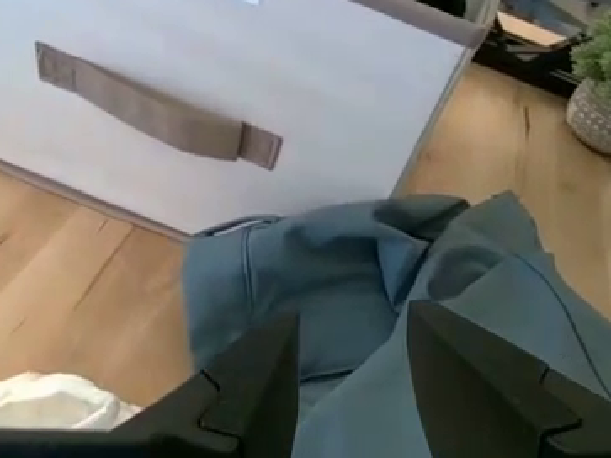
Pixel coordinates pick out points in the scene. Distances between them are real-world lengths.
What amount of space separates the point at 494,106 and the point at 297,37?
0.42m

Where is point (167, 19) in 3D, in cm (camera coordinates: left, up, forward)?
(6.8, 10.2, 26.5)

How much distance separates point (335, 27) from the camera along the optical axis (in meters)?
0.25

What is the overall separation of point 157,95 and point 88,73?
0.133ft

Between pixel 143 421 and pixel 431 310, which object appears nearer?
pixel 143 421

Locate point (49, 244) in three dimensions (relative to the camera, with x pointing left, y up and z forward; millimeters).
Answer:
(168, -11, 354)

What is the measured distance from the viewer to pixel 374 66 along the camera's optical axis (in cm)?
25.3

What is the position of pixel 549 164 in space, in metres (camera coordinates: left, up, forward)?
(-0.249, 0.066, 0.559)

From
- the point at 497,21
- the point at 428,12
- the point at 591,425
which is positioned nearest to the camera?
the point at 591,425

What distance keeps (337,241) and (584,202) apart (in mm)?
328

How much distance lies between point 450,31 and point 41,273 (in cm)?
27.5

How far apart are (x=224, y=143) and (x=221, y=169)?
26 millimetres

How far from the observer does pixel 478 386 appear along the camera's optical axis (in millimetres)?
72

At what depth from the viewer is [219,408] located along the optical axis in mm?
63

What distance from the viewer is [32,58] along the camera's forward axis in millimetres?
302

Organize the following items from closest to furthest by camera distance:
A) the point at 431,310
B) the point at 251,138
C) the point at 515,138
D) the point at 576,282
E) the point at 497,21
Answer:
the point at 431,310 → the point at 251,138 → the point at 576,282 → the point at 515,138 → the point at 497,21

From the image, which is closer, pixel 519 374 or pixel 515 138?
pixel 519 374

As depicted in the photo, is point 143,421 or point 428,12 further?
point 428,12

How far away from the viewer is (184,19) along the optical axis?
263 mm

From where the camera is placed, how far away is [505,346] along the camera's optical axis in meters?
0.08

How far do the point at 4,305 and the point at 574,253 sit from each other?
1.449ft

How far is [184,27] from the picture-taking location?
0.27 meters

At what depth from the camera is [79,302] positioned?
0.33 metres
